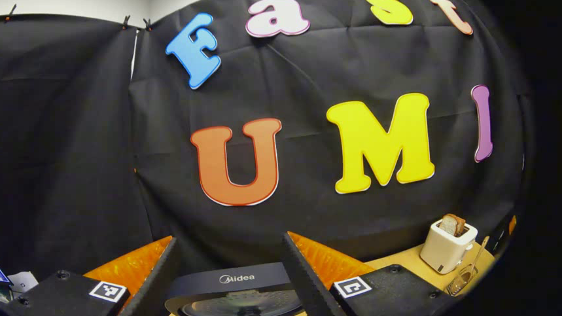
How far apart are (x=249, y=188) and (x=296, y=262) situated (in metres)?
0.522

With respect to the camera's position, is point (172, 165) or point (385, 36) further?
point (172, 165)

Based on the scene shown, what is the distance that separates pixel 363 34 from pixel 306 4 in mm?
234

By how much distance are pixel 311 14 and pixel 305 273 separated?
0.759 meters

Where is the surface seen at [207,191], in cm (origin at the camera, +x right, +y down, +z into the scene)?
(-23.9, 12.8, 64.3)

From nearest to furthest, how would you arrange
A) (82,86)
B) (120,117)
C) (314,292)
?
1. (314,292)
2. (82,86)
3. (120,117)

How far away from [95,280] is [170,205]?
0.691 metres

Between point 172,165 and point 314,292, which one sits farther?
point 172,165

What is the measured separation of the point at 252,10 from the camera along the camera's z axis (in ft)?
1.906

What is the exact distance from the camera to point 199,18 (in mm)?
619

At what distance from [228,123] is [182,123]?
7.39 inches

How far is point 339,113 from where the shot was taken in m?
0.551

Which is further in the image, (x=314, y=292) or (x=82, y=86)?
(x=82, y=86)

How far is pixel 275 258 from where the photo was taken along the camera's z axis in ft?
2.031

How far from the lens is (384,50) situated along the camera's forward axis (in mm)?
493

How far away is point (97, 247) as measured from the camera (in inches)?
17.57

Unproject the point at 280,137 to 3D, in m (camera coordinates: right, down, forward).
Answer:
(-0.001, -0.068, 0.612)

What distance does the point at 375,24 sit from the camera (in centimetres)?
48.4

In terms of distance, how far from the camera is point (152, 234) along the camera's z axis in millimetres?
654

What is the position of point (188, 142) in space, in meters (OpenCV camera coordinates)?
(-0.324, -0.062, 0.673)

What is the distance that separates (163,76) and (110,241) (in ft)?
2.531

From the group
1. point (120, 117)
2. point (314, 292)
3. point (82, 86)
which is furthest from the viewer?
point (120, 117)

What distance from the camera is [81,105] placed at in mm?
449
